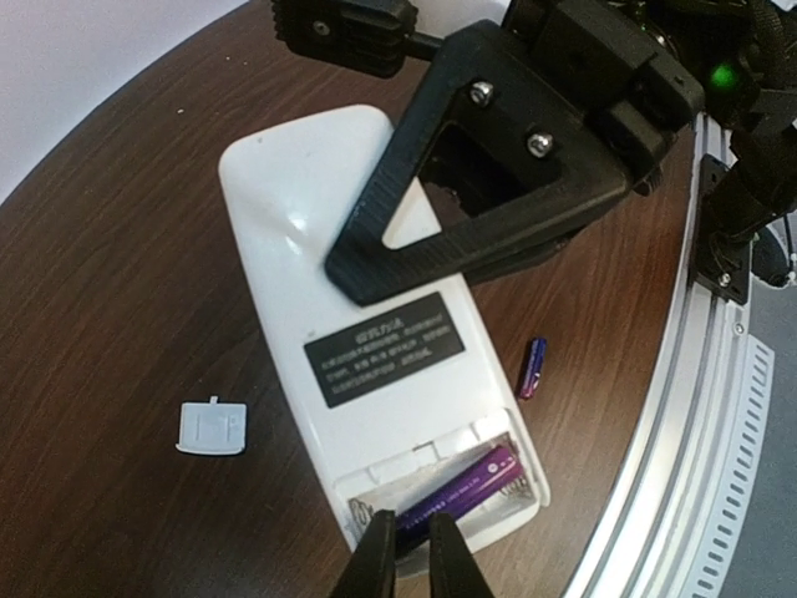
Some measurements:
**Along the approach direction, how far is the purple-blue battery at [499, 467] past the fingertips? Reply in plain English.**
The purple-blue battery at [499, 467] is 1.2 cm ahead.

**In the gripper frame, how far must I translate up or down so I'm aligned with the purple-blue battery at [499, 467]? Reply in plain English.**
A correction of 1.0 cm up.

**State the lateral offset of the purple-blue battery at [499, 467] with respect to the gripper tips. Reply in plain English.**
It comes to 2.2 cm to the right.

